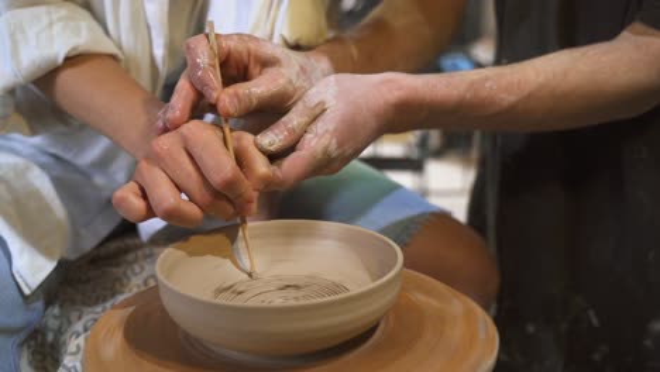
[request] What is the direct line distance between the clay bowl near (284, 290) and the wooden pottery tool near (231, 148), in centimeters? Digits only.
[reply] 12.2
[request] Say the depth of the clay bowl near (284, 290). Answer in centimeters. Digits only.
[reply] 86.0
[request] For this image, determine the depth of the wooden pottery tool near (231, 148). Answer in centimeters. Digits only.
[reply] 82.4
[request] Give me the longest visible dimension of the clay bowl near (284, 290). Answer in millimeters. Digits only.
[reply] 184
